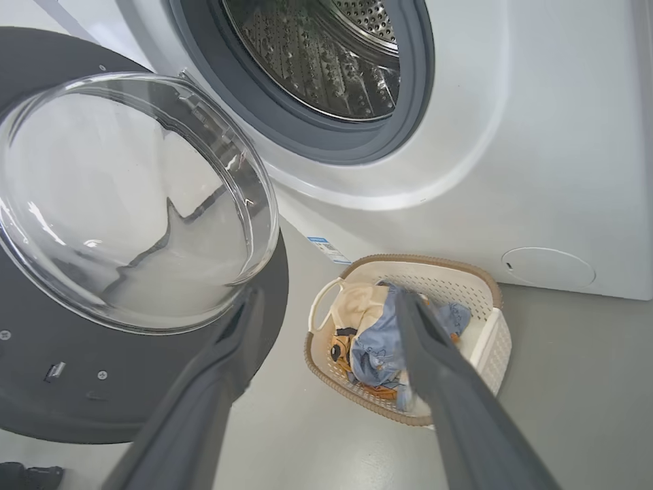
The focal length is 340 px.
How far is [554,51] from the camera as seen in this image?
8.26 inches

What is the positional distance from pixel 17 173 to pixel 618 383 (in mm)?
622

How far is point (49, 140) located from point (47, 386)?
195 mm

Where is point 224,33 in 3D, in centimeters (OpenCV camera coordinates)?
(-13.5, -28.2, 43.6)

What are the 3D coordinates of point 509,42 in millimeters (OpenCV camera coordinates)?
(122, -135, 221)

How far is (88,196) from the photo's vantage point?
0.906 feet

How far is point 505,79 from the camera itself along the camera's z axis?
246mm

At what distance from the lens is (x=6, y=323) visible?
0.727ft

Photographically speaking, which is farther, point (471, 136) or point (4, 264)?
point (471, 136)

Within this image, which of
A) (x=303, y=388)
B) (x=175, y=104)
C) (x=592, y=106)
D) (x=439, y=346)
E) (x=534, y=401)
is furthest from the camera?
(x=303, y=388)

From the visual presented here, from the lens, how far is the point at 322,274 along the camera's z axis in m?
0.826

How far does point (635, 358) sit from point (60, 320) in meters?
0.577

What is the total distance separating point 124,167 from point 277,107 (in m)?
0.260

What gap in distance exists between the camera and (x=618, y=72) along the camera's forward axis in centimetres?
20.0

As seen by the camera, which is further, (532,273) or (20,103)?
(532,273)

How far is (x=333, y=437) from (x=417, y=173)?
445 millimetres

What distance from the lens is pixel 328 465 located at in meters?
0.530

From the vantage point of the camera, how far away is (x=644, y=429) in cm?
33.7

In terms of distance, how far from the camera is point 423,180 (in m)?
0.413

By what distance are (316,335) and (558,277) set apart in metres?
0.346

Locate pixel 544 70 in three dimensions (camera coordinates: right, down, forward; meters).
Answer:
(0.146, -0.117, 0.222)

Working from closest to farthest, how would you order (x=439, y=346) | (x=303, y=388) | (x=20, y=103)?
(x=439, y=346) < (x=20, y=103) < (x=303, y=388)

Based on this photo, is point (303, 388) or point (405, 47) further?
point (303, 388)
